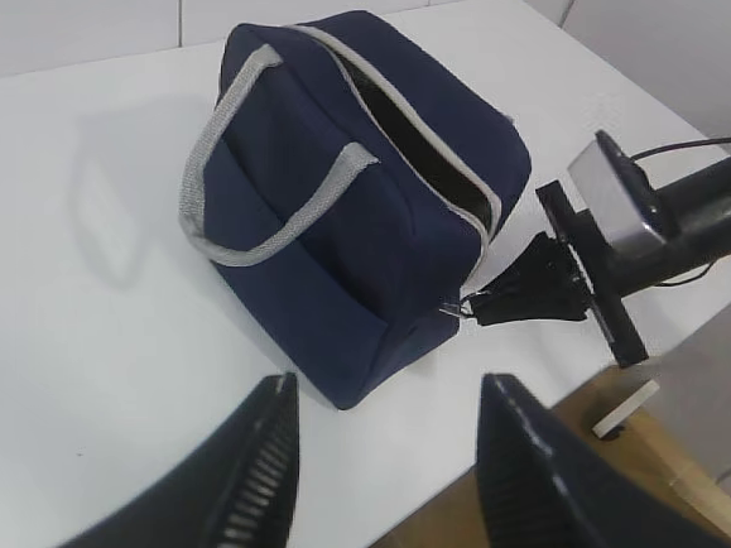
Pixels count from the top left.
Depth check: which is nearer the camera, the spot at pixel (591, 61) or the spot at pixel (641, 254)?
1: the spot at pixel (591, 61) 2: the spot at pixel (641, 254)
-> 2
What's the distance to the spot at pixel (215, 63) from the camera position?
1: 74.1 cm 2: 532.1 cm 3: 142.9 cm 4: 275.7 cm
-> 1
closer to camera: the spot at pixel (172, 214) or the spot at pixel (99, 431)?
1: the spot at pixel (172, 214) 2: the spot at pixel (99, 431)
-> 2
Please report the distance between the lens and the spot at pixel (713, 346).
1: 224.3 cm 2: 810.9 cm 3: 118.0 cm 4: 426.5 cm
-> 3
